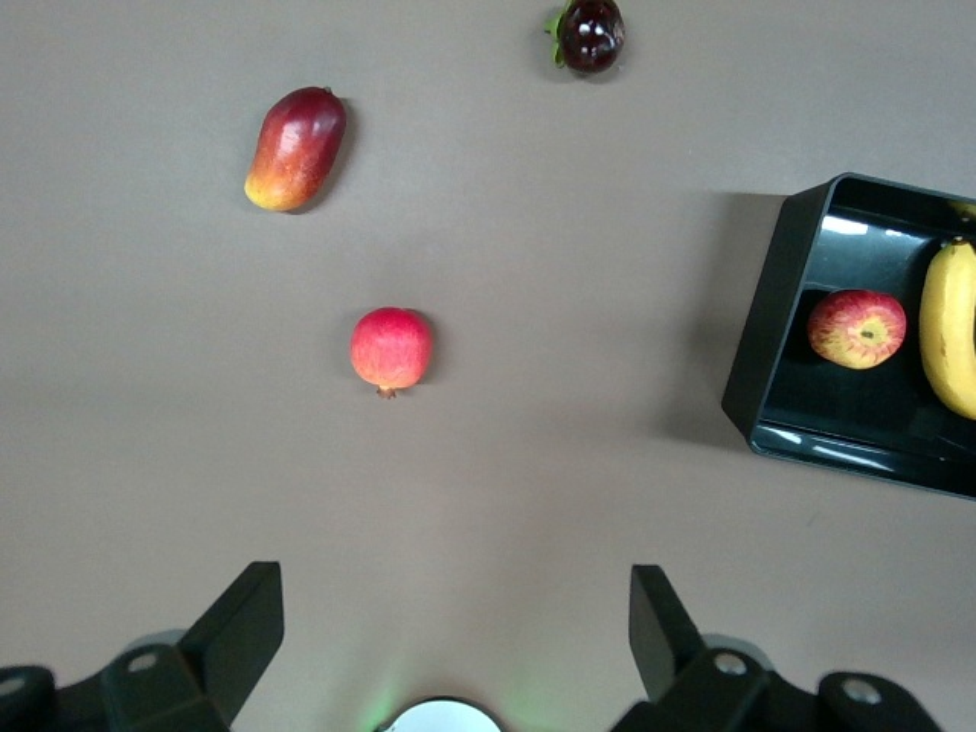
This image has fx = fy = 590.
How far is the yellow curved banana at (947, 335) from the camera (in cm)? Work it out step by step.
True span ≈ 15.6 cm
Endpoints: (947, 244), (947, 406)
Span in the image = 406 - 244 = 162 px
Distance = focal length * true span / span in the image = 590 * 15.6 / 162 = 56.8 cm
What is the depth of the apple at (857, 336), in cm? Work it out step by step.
True span ≈ 7.0 cm
Endpoints: (857, 290), (857, 368)
Span in the image = 368 - 290 = 78 px
Distance = focal length * true span / span in the image = 590 * 7.0 / 78 = 52.9 cm
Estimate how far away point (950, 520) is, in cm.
63.2
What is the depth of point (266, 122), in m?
0.522
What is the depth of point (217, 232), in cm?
58.8
